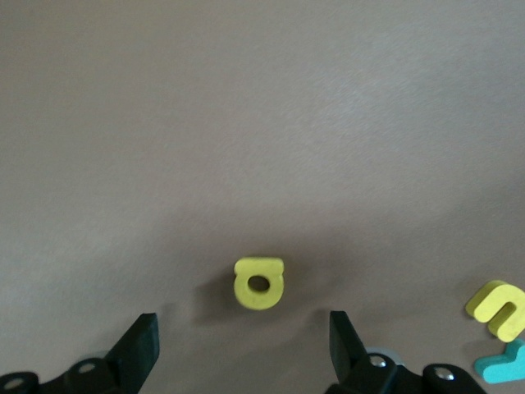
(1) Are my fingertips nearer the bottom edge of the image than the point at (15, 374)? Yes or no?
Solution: no
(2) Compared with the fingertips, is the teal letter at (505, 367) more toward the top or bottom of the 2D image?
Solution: bottom
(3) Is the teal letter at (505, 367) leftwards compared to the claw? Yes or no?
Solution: no
